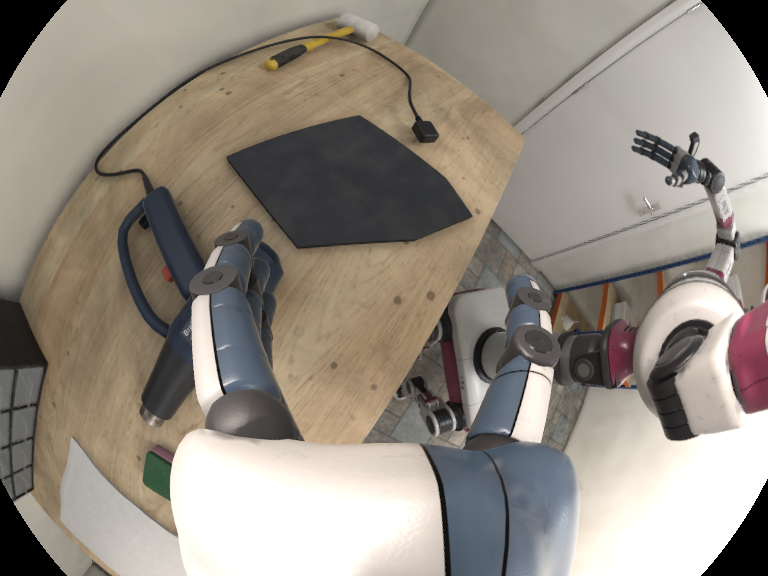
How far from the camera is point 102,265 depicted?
0.693ft

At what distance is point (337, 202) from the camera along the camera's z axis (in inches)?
13.18

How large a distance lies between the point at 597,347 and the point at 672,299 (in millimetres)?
256

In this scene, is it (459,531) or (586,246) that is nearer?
(459,531)

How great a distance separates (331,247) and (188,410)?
29.0 cm

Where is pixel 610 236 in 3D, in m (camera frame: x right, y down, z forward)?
(1.333, -0.303, 1.087)

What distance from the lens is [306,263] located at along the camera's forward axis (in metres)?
0.318

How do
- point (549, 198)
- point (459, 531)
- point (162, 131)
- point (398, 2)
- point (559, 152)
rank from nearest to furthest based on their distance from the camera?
point (459, 531) < point (162, 131) < point (398, 2) < point (559, 152) < point (549, 198)

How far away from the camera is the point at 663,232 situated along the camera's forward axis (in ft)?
2.591

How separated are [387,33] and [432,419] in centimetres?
151.1

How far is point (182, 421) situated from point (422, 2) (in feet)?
4.995

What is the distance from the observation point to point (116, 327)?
0.694 feet

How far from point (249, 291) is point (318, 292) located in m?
0.214

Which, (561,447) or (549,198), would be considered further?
(561,447)

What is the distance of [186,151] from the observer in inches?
10.95

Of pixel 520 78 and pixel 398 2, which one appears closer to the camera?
pixel 398 2

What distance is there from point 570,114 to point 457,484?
137.8 centimetres

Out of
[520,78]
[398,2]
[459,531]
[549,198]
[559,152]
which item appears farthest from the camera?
[549,198]

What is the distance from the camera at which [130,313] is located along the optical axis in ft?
0.735

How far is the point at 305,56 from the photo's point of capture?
1.235 ft

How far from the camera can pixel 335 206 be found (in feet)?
1.092

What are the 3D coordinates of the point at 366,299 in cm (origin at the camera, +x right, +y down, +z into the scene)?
(-2.3, 1.5, 33.6)

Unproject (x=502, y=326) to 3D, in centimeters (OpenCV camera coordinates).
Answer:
(41.6, 13.5, 83.5)
